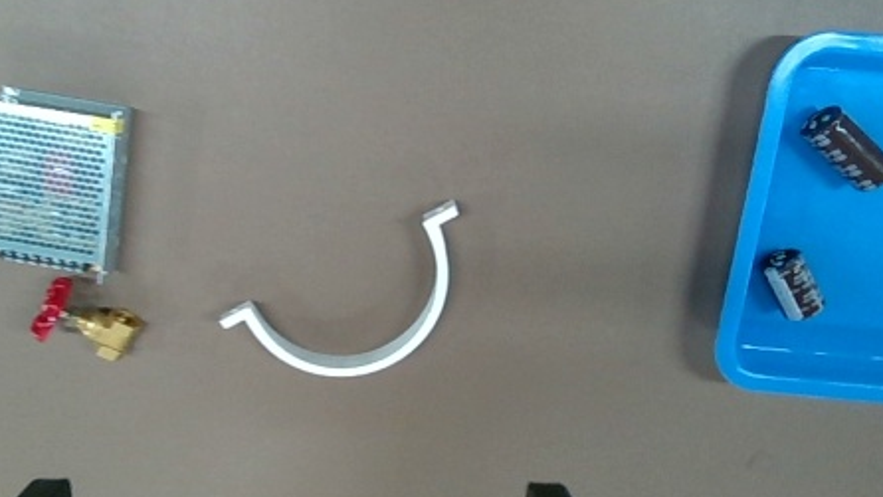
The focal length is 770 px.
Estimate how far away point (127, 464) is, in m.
0.646
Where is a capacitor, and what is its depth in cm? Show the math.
Position in the image: (830, 131)
Endpoints: (814, 114), (882, 182)
Apparent span = sqrt((882 - 814)^2 + (182 - 114)^2) = 96 px
Real span: about 6.7 cm
Depth = focal length * real span / apparent span = 770 * 6.7 / 96 = 53.7 cm
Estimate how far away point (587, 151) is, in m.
0.569
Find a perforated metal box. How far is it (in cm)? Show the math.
Position in the image: (52, 155)
Endpoints: (39, 264), (55, 95)
Apparent span = sqrt((55 - 39)^2 + (264 - 95)^2) = 170 px
Real span: about 12.7 cm
Depth = focal length * real span / apparent span = 770 * 12.7 / 170 = 57.5 cm
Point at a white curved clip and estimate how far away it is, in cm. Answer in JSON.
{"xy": [333, 365], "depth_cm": 60.1}
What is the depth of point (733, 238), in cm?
58.0
